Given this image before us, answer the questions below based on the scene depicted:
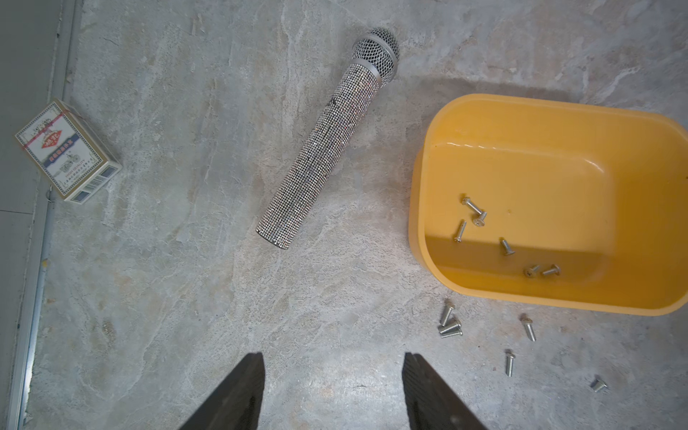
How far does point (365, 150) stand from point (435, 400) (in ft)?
0.78

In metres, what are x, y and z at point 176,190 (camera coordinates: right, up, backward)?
(-0.174, 0.036, -0.264)

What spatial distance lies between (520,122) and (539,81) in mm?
96

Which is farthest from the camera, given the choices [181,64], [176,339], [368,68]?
[181,64]

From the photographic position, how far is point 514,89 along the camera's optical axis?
0.28 metres

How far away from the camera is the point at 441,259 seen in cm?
25.8

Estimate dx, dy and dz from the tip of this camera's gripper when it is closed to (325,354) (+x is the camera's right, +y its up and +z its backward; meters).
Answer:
(-0.010, -0.078, -0.159)

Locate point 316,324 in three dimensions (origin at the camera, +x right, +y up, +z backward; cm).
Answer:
(-1.9, -9.9, -25.6)

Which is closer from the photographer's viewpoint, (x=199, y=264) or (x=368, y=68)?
(x=368, y=68)

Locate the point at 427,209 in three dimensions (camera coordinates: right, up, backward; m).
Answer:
(0.101, 0.015, -0.262)

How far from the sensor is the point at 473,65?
0.28 meters

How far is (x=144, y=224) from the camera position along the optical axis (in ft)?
0.86

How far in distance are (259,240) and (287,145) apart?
10.3cm

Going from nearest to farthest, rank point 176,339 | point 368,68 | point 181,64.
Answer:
point 368,68
point 176,339
point 181,64

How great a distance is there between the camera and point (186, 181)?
265 mm

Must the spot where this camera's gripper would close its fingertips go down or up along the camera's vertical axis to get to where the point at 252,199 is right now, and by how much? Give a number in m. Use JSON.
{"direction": "up", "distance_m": 0.077}

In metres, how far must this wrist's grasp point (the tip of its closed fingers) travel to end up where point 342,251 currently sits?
0.17

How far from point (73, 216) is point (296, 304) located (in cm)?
25.9

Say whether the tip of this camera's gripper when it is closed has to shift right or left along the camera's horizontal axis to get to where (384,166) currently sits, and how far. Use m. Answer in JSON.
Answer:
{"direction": "right", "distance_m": 0.055}

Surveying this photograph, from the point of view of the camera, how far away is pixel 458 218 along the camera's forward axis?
10.29 inches

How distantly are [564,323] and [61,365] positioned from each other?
53.6 cm

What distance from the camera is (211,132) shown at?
0.27m

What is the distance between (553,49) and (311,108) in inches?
11.27

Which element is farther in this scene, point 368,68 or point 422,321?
point 422,321

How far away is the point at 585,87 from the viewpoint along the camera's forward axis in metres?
0.28

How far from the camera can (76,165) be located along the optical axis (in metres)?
0.25
